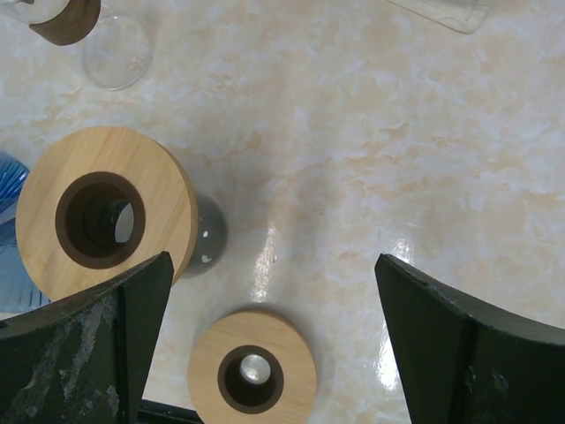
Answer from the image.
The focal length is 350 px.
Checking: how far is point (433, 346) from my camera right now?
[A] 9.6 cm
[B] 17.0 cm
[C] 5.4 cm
[A]
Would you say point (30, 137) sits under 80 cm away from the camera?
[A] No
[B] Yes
[B]
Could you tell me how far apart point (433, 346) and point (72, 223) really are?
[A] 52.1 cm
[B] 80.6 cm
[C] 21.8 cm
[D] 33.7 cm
[C]
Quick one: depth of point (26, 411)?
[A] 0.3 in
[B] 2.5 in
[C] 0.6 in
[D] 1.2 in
[B]
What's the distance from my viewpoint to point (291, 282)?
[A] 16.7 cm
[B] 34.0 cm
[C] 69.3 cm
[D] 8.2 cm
[B]
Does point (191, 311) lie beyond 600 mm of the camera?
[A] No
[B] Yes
[A]
